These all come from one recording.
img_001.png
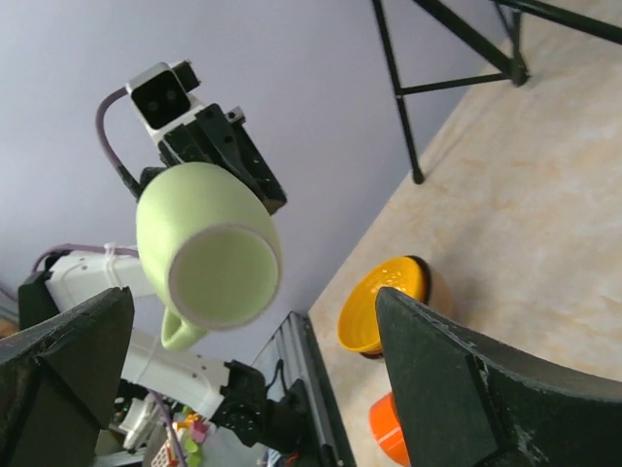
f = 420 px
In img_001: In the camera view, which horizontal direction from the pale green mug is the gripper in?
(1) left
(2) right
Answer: 2
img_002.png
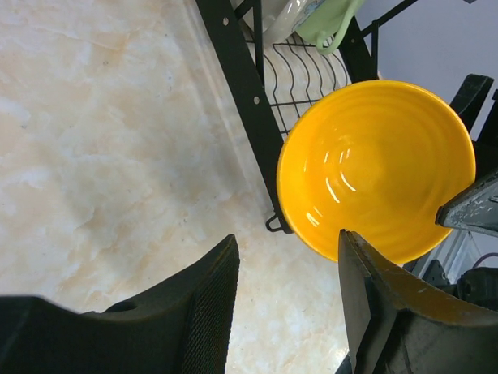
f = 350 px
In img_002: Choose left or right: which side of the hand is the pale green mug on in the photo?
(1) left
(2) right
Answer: 2
